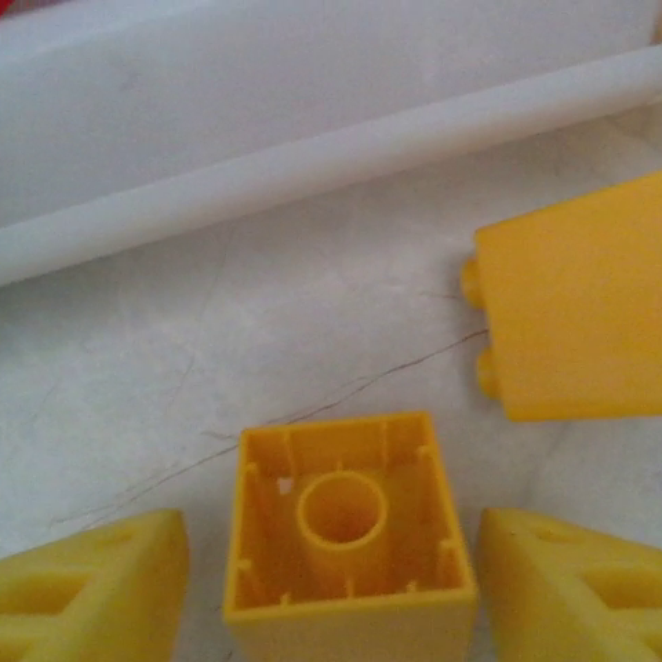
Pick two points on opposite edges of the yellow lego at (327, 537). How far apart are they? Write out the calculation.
Physical size: about 3.1 cm
Endpoints: (232, 537), (462, 537)
Size in the image = 462 - 232 = 230 px
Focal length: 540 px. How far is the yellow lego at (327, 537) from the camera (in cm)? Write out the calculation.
Distance = focal length * physical size / size in the image = 540 * 3.1 / 230 = 7.3 cm
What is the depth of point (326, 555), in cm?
7.6
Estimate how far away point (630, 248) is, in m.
0.07
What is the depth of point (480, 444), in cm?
9.6
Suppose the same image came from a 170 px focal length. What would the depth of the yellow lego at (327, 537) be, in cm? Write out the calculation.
Distance = focal length * physical size / size in the image = 170 * 3.1 / 230 = 2.3 cm
